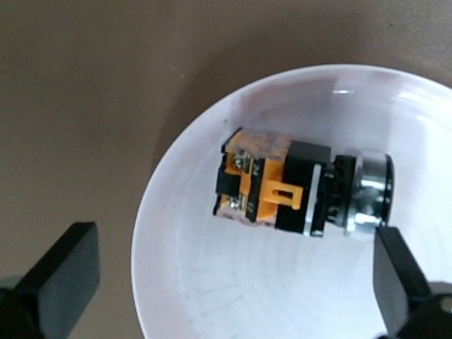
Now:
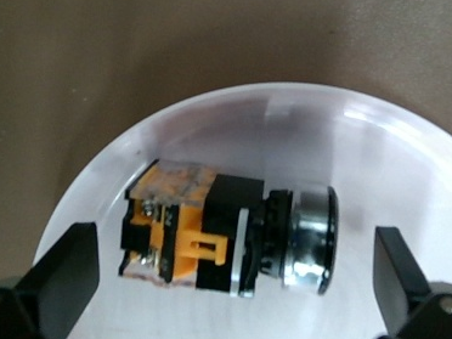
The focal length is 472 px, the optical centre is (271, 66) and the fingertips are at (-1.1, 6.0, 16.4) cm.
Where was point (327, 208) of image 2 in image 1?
[385, 171]
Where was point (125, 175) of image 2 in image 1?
[214, 139]
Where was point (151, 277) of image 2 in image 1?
[238, 217]
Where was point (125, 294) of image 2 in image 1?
[208, 239]
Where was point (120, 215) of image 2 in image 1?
[216, 166]
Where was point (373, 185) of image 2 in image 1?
[424, 155]
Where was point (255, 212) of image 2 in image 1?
[326, 167]
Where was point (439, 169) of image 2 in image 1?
out of view
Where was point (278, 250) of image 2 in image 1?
[343, 202]
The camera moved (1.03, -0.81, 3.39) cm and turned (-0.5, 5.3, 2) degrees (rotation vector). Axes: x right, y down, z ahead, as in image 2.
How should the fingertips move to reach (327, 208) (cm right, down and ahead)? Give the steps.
Same point in image 1: (385, 171)
Lens distortion: small
With the camera's turn undone = (385, 171) rotated by (0.5, -5.3, -2) degrees = (343, 162)
Shift in y = 162 - 208 = -46 px
Pixels from centre = 162 - 66 = 96 px
Depth = (focal length × move down - pixels from centre × move ahead) / shift = (472 × (-0.81) - 96 × 3.39) / (-46) = (-382.32 - 325.44) / (-46) = -707.76 / (-46) = 15.4 cm
Right of the camera = (x - centre x) × depth / focal length = (327 - 271) × 15.4 / 472 = 1.8 cm
Down from the camera = (y - centre y) × depth / focal length = (208 - 66) × 15.4 / 472 = 4.6 cm
From the fingertips = (right, down, depth) - fingertips = (1.8, 4.6, 15.4) - (-1.1, 6.0, 16.4) = (2.9, -1.4, -1.0) cm
Would closing now pinch that exact spot? maybe
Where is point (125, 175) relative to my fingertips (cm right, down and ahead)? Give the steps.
Same point in image 1: (214, 139)
Lens distortion: small
With the camera's turn undone = (214, 139) rotated by (0.5, -5.3, -2) degrees = (172, 139)
Shift in x = 172 - 125 = 47 px
Pixels from centre = 172 - 271 = -99 px
Depth = (focal length × move right - pixels from centre × move ahead) / shift = (472 × 1.03 - (-99) × 3.39) / 47 = (486.16 - (-335.61)) / 47 = 821.77 / 47 = 17.5 cm
Right of the camera = (x - centre x) × depth / focal length = (125 - 271) × 17.5 / 472 = -5.4 cm
Down from the camera = (y - centre y) × depth / focal length = (175 - 66) × 17.5 / 472 = 4.0 cm
From the fingertips = (right, down, depth) - fingertips = (-5.4, 4.0, 17.5) - (-1.1, 6.0, 16.4) = (-4.3, -2.0, 1.1) cm
Would closing now pinch that exact spot? no
